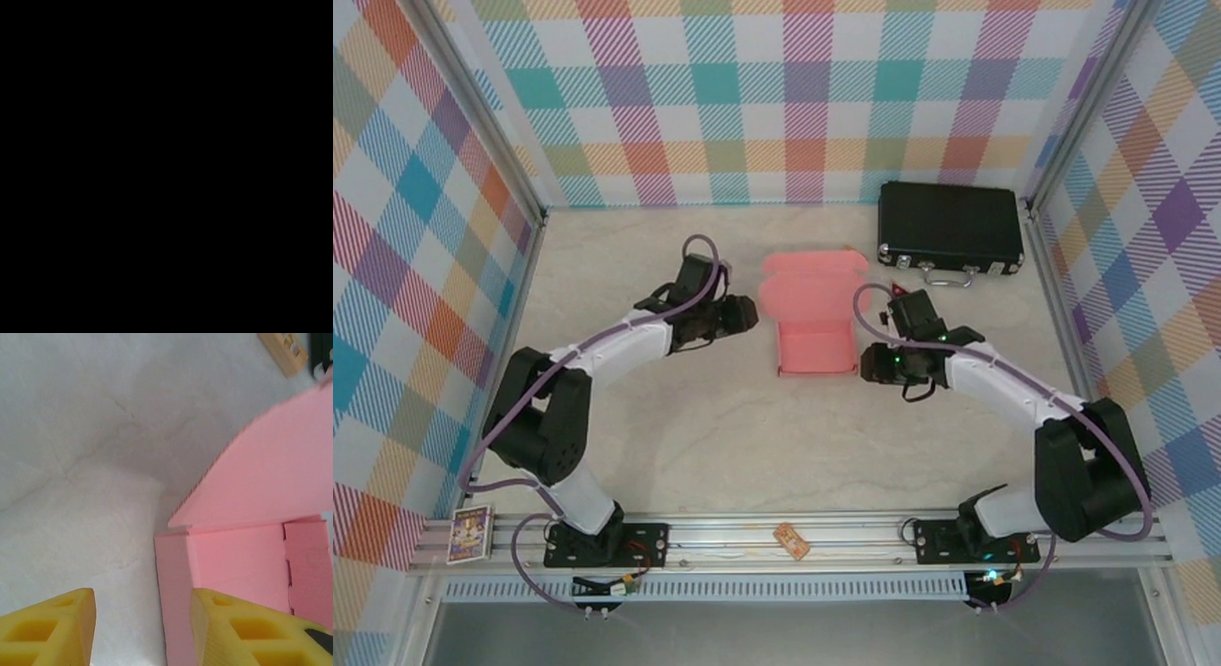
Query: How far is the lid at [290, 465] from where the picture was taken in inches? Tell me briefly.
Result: Somewhere near 5.6 in.
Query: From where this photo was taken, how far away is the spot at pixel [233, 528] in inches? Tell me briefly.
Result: Around 9.3 in.
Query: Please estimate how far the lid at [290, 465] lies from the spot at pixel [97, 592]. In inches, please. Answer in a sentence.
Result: I'd say 5.4 in.
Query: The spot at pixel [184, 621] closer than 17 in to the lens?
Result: yes
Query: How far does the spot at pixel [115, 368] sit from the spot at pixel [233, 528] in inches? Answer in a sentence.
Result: It comes to 6.2 in.
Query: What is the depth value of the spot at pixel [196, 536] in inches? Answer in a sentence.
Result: It's about 8.7 in away.
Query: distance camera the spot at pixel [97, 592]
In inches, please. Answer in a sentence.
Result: It's 6.9 in away.
